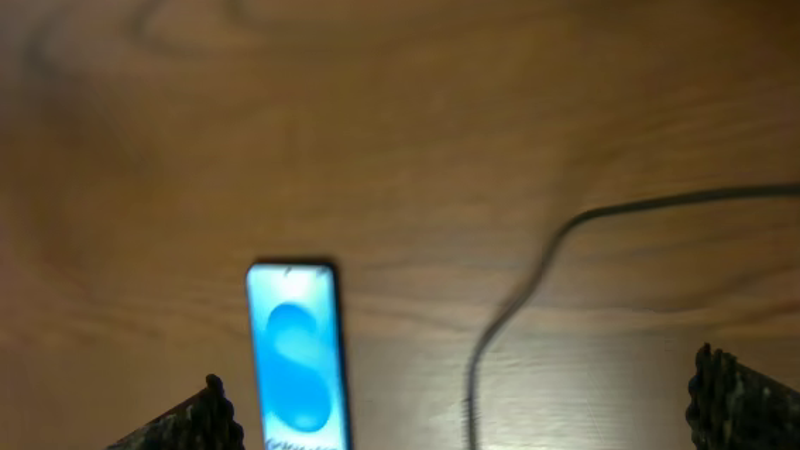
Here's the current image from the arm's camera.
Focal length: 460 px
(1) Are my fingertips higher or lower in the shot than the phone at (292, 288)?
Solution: In the shot, the fingertips appear lower than the phone at (292, 288).
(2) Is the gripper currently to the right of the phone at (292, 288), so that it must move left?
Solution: Yep
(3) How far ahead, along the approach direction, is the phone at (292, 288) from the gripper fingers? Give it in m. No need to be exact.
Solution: Close to 0.21 m.
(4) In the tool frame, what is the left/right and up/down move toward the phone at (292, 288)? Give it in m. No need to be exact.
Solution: The gripper should go 0.11 m to the left and 0.10 m down.
